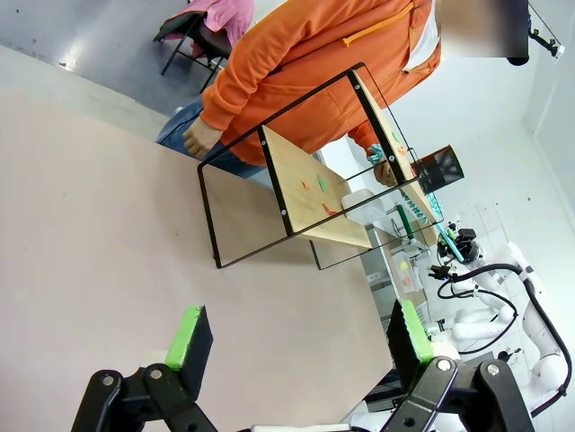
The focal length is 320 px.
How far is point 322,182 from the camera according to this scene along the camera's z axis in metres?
0.69

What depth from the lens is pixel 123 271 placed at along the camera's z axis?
15.40 inches

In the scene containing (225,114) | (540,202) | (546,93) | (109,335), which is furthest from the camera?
(540,202)

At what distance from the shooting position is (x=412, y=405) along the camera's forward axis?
0.08 meters

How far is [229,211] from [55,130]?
378 millimetres

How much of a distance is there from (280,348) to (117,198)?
0.40m

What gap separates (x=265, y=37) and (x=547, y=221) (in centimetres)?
384.8

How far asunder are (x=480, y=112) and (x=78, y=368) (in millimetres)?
3869

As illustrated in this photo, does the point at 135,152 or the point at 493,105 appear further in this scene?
the point at 493,105

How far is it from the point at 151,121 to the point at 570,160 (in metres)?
3.87

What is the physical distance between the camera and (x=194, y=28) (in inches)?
70.03

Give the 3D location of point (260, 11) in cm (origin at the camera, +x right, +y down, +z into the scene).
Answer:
(-26.0, -174.0, 214.2)

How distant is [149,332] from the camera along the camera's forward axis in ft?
1.26

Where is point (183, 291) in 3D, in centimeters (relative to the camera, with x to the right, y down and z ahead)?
(-16.7, 8.9, 46.7)

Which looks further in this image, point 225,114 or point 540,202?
point 540,202

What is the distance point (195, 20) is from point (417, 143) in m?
2.69

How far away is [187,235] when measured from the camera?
1.719ft

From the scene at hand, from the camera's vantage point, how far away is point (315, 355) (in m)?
0.69

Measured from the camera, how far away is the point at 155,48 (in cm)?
202.6

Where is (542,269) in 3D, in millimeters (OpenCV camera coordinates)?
(2831, 425, 2922)

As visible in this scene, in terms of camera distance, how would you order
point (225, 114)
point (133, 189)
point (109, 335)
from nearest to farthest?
1. point (109, 335)
2. point (133, 189)
3. point (225, 114)

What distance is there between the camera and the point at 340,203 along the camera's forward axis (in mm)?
731
